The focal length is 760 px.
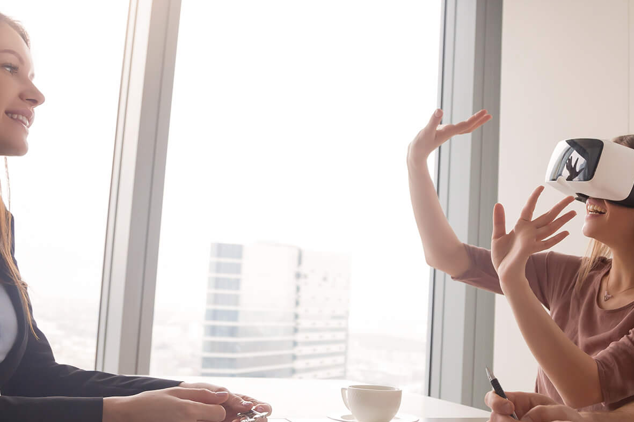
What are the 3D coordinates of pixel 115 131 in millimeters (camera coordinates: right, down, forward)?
(-648, -261, 2522)

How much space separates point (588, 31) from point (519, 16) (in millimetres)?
369

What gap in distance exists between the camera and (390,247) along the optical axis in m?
3.09

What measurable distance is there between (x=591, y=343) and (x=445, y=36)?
195 centimetres

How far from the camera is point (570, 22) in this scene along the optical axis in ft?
9.21

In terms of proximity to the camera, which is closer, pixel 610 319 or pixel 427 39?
pixel 610 319

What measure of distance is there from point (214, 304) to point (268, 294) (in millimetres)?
216

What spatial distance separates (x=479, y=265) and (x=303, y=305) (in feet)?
3.04

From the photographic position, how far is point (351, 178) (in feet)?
9.86

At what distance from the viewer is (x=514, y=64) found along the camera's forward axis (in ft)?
9.93

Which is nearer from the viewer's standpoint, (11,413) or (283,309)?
(11,413)

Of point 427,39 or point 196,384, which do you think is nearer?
point 196,384

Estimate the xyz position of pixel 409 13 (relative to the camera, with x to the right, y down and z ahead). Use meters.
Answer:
(0.40, -0.86, 3.27)

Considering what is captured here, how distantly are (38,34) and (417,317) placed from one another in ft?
5.92

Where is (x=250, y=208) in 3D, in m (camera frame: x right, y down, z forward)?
(-0.23, -0.01, 2.72)

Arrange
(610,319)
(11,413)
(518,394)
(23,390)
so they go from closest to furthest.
(11,413) < (518,394) < (23,390) < (610,319)

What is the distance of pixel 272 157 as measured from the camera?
2.78 metres

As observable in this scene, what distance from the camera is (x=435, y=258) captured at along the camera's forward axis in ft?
6.87

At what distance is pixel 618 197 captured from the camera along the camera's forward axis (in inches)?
65.5

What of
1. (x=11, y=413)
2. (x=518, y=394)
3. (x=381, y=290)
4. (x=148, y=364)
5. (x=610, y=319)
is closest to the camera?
(x=11, y=413)

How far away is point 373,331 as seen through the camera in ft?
9.97

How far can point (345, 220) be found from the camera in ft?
9.76

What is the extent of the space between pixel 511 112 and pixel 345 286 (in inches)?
38.1
